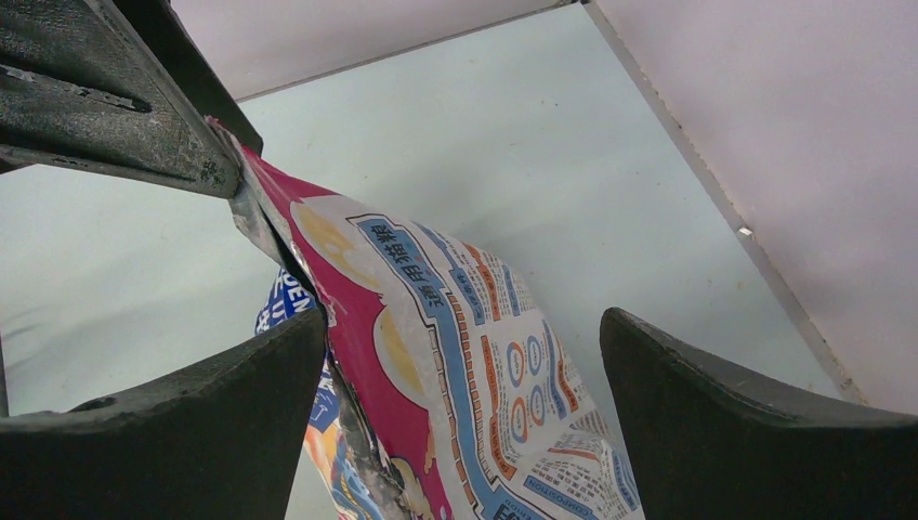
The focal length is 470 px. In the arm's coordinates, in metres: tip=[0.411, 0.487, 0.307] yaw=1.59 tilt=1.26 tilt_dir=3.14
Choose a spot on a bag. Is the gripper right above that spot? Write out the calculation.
Bag: pixel (476, 358)
Where the gripper would land: (455, 350)
Gap right in the picture ≈ 0.011 m
Gap up in the picture ≈ 0.001 m
Picture right, in the arm's axes = (cos(yaw), sin(yaw)) = (cos(1.59), sin(1.59)) = (-0.019, 1.000)
Picture up, in the arm's axes = (-sin(yaw), cos(yaw)) = (-1.000, -0.019)
Move = gap right * picture right + gap up * picture up = 0.011 * (-0.019, 1.000) + 0.001 * (-1.000, -0.019) = (-0.001, 0.011) m
New position = tip + move = (0.411, 0.487) + (-0.001, 0.011) = (0.410, 0.498) m
Distance to move = sqrt((-0.001)^2 + 0.011^2) = 0.011 m
Lined up (within 0.02 m)? 0.011 < 0.02, so yes
